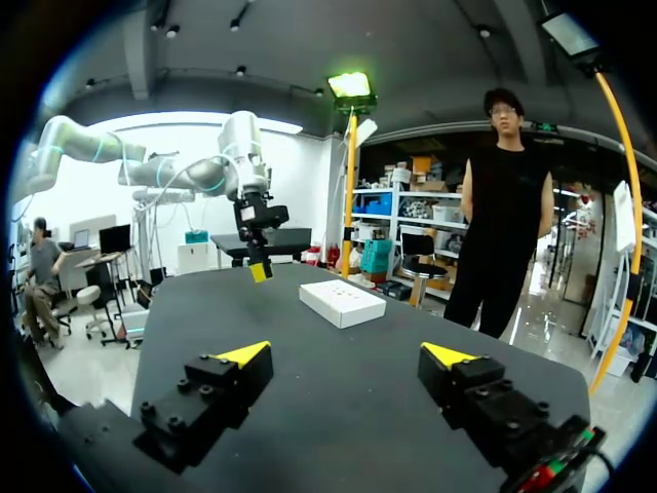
Input: Point x=358, y=446 — depth? Answer in mm. A rough figure will do.
Output: 182 mm
Input: Estimate the camera's range to the box seen at x=342, y=302. Answer in mm. A rough figure will do.
Output: 513 mm
Input: Find the distance between point x=446, y=361 and the camera. Answer in mm. A rough figure will do.
Output: 80 mm
Input: Any idea how far the box seen at x=342, y=302 is from point x=446, y=361? Answer in mm. A rough figure will do.
Output: 439 mm
Input: Along the viewing direction, how far away is point x=337, y=364? Answer in mm. A rough figure will do.
Output: 346 mm
Input: Can you tell if point x=285, y=444 is more than 300 mm away from the camera? Yes or no?
Output: no
